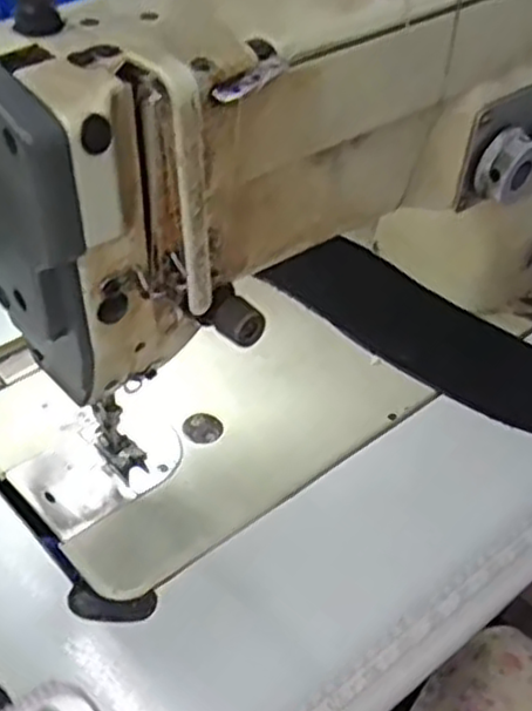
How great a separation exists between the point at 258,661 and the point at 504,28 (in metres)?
0.331

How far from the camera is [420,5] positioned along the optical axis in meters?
0.385

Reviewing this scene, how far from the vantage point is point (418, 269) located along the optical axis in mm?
612

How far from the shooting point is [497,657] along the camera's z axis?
0.558 meters

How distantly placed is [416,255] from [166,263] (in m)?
0.286

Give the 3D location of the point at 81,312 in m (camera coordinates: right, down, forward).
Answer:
(-0.079, -0.016, 0.354)

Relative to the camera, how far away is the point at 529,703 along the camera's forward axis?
0.521 meters

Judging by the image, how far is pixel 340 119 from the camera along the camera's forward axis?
0.392 m

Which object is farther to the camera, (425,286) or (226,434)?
(425,286)

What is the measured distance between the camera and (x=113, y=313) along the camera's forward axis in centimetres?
36.3

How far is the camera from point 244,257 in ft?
1.319

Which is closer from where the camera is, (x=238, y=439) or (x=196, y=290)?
(x=196, y=290)

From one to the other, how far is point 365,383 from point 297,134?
20.6 cm

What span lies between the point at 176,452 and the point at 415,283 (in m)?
0.234

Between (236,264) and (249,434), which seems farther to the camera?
(249,434)

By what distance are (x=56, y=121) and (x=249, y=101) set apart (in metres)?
0.080

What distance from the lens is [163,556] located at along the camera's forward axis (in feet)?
1.394

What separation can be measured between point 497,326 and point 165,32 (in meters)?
0.336

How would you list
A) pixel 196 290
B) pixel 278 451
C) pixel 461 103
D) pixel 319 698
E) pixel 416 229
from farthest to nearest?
1. pixel 416 229
2. pixel 278 451
3. pixel 461 103
4. pixel 319 698
5. pixel 196 290

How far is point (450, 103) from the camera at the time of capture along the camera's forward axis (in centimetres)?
43.0

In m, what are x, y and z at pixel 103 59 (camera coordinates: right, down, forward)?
(-0.058, -0.103, 0.319)

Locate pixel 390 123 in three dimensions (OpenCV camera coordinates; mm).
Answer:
(60, -105, 412)

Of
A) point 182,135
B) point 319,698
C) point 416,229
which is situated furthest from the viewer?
point 416,229
